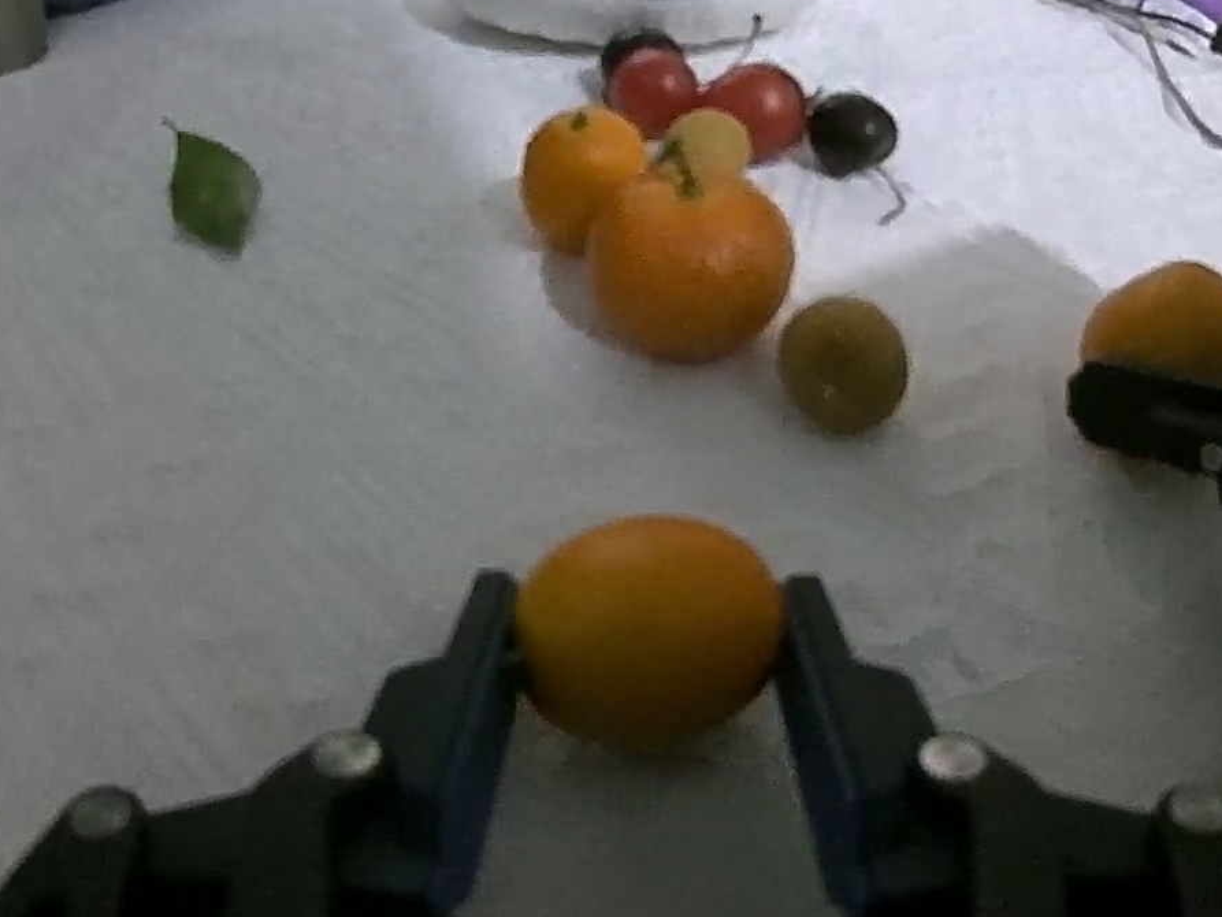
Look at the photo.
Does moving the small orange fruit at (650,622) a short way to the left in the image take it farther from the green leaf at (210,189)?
No
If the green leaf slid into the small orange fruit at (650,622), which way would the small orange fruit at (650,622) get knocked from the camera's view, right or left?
Right
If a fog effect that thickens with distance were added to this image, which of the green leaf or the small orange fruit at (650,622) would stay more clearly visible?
The small orange fruit
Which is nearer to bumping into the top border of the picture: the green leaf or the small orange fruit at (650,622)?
The green leaf
